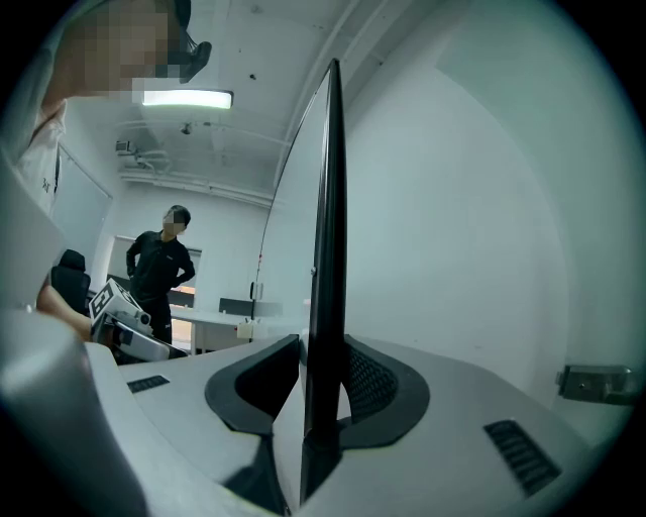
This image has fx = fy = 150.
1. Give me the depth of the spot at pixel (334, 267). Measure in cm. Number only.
8.9
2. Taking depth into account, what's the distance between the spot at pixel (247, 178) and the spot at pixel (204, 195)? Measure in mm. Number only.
882
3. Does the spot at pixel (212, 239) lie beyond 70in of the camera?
yes
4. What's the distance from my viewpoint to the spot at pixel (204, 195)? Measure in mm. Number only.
2296
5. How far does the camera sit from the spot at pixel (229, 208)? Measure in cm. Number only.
246.8
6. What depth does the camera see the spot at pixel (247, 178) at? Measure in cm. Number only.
256.0
